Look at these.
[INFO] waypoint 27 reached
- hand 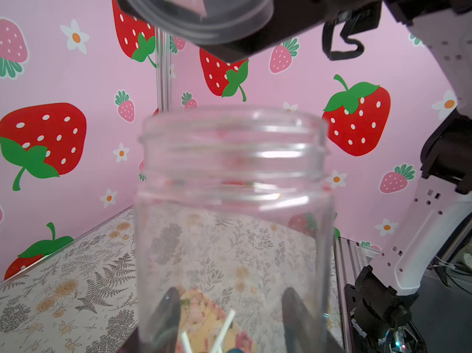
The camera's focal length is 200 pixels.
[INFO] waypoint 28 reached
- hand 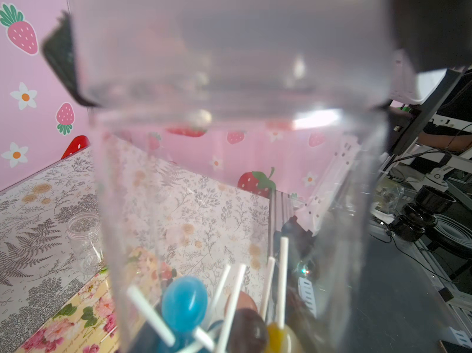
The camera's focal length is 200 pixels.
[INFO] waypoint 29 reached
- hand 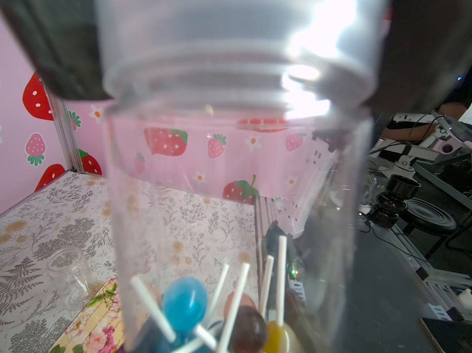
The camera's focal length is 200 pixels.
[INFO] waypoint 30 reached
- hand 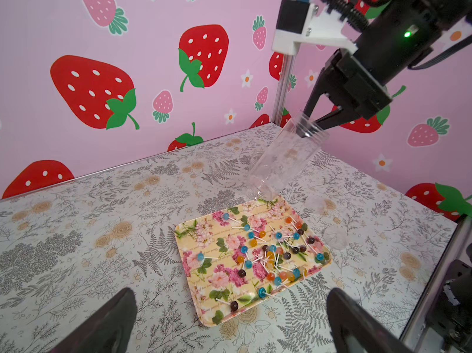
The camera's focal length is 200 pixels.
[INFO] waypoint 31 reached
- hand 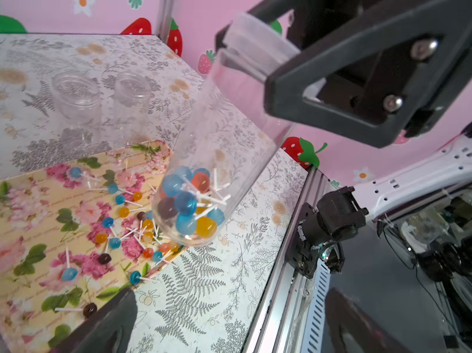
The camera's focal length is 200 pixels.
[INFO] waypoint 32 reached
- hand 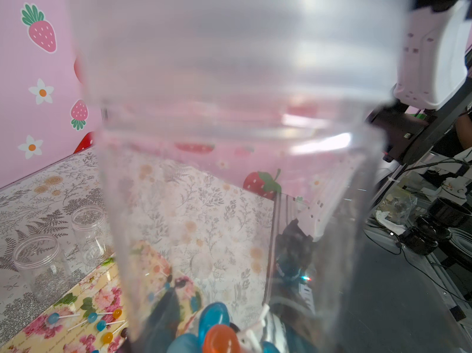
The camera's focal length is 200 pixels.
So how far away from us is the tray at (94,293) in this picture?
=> 36.4cm.
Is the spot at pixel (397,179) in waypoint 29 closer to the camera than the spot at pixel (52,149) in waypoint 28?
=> No.
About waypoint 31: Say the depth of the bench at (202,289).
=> 30.4cm.
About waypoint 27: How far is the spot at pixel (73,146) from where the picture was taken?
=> 52.3cm.
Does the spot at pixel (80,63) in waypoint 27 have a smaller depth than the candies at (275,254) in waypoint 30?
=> No.
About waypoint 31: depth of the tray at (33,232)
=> 24.6cm.
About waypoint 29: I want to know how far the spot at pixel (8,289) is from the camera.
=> 38.5cm.
